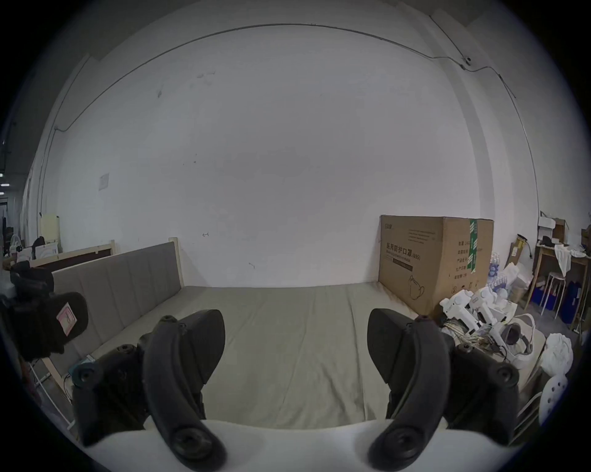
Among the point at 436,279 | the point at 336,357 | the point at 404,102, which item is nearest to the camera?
the point at 336,357

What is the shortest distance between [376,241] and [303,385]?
41.67 inches

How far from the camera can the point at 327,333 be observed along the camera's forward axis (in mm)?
652

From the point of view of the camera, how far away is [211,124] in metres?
1.06

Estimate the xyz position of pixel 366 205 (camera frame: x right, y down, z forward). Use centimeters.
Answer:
(50.0, -22.0, 115.3)

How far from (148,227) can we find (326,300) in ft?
4.86

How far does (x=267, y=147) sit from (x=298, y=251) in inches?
29.44

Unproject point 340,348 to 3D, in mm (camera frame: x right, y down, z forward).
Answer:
(167, 417, 551)

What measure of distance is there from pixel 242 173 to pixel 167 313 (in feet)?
3.27

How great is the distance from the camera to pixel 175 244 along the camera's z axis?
1.11 meters

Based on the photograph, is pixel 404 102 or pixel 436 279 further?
pixel 404 102

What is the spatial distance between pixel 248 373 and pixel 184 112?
178.4 cm

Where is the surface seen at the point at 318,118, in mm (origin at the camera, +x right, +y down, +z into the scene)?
(169, -852, 1072)

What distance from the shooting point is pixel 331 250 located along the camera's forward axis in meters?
1.19

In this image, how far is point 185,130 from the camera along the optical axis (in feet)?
3.45

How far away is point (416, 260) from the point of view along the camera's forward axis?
2.523ft

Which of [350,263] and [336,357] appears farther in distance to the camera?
[350,263]

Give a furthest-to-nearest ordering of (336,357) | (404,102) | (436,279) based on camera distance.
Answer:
(404,102), (436,279), (336,357)

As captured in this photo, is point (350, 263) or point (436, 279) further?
point (350, 263)

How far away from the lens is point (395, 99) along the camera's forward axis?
1019 millimetres

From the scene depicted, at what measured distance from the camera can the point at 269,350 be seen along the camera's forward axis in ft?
1.81

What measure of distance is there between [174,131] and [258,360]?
1655mm

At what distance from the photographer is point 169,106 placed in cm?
101.5
